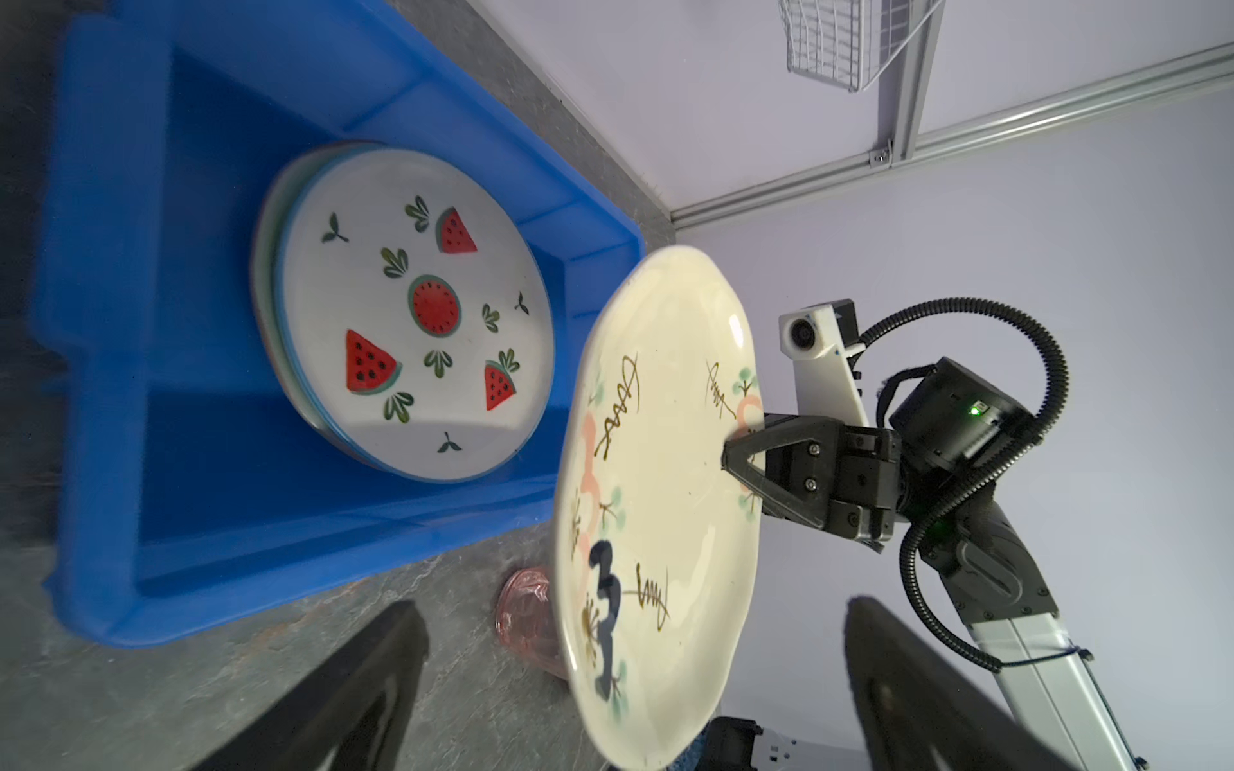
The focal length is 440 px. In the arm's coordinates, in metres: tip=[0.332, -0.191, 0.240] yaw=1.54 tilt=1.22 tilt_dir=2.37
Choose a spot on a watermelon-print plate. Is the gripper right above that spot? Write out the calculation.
Watermelon-print plate: at (413, 314)
Going straight down, the gripper lands at: (290, 591)
Error right in the picture ≈ 0.068 m
Error up in the picture ≈ 0.139 m
Picture right, in the arm's axes = (cos(yaw), sin(yaw)) = (cos(1.54), sin(1.54)) = (0.031, 1.000)
Picture up, in the arm's axes = (-sin(yaw), cos(yaw)) = (-1.000, 0.031)
Move = error right × picture right + error up × picture up = 0.068 × (0.031, 1.000) + 0.139 × (-1.000, 0.031) = (-0.137, 0.072) m
Goal = tip + move = (0.332, -0.191) + (-0.137, 0.072) = (0.195, -0.119) m
Length of the move = √((-0.137)² + 0.072²) = 0.155 m
Lined up (within 0.02 m)? 0.155 ≥ 0.02, so no
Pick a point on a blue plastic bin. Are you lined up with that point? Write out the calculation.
Blue plastic bin: at (220, 515)
Going straight down, the gripper lands at: (290, 591)
Error right in the picture ≈ 0.009 m, after correcting for the viewing angle (in raw pixels, the point is left of the landing spot)
Error up in the picture ≈ 0.025 m
Picture right, in the arm's axes = (cos(yaw), sin(yaw)) = (cos(1.54), sin(1.54)) = (0.031, 1.000)
Picture up, in the arm's axes = (-sin(yaw), cos(yaw)) = (-1.000, 0.031)
Move = error right × picture right + error up × picture up = 0.009 × (0.031, 1.000) + 0.025 × (-1.000, 0.031) = (-0.025, 0.010) m
Goal = tip + move = (0.332, -0.191) + (-0.025, 0.010) = (0.307, -0.181) m
Length of the move = √((-0.025)² + 0.010²) = 0.027 m
Lined up (within 0.02 m)? 0.027 ≥ 0.02, so no
